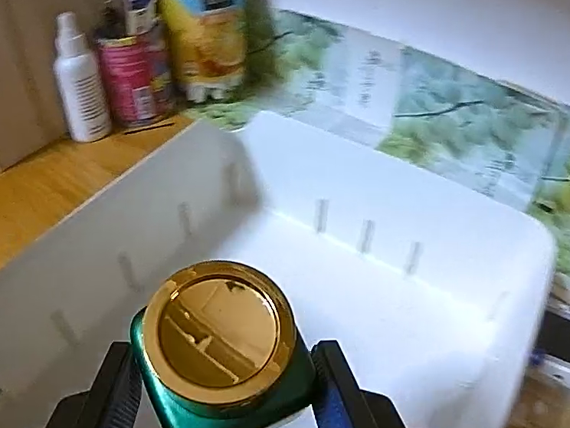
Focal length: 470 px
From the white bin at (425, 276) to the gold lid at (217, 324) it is 269 millimetres.
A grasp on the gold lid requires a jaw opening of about 31 millimetres.
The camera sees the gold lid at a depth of 95 millimetres.
